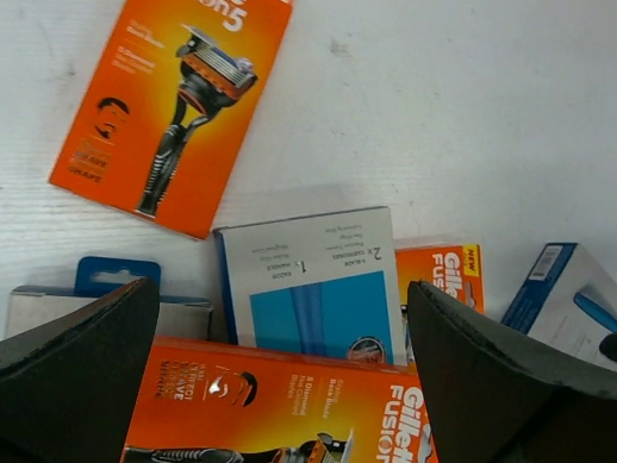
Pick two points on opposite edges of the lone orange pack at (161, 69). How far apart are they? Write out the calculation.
Actual span ≈ 9.8 cm
Endpoints: (105, 47), (255, 106)
Apparent span = sqrt((255 - 105)^2 + (106 - 47)^2) = 161 px
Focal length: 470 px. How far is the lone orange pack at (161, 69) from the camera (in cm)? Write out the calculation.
Distance from the camera = focal length * actual span / apparent span = 470 * 9.8 / 161 = 28.6 cm
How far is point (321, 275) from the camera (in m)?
0.290
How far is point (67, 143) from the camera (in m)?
0.274
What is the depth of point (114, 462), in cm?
11.5
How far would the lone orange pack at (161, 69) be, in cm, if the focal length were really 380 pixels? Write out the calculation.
Distance from the camera = focal length * actual span / apparent span = 380 * 9.8 / 161 = 23.1 cm
